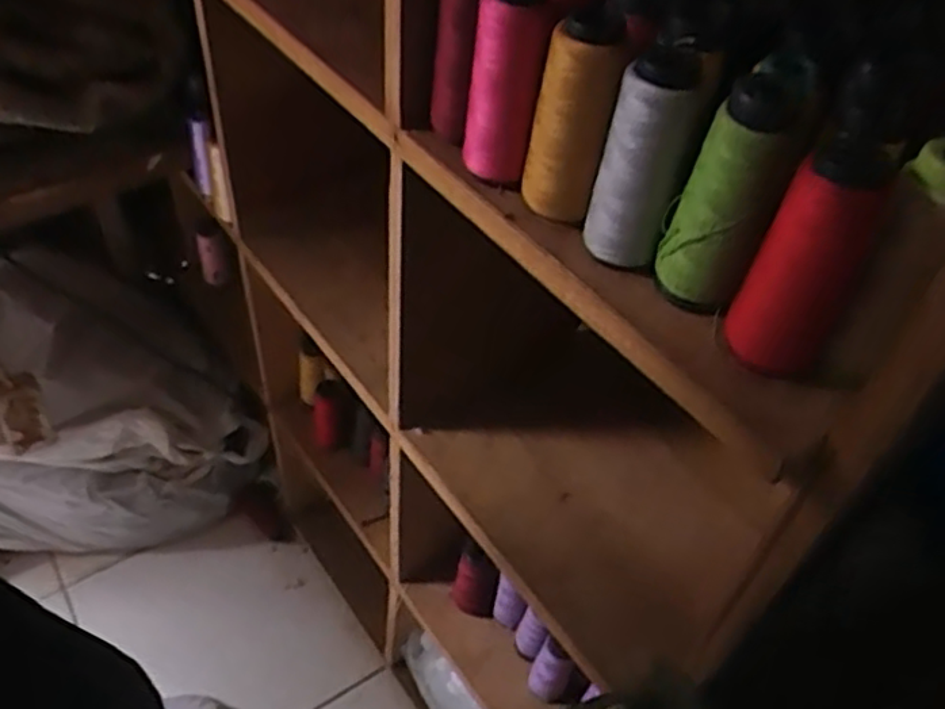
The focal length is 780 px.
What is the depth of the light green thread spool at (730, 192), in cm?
37.2
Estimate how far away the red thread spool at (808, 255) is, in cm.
35.4
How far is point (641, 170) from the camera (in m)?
0.37
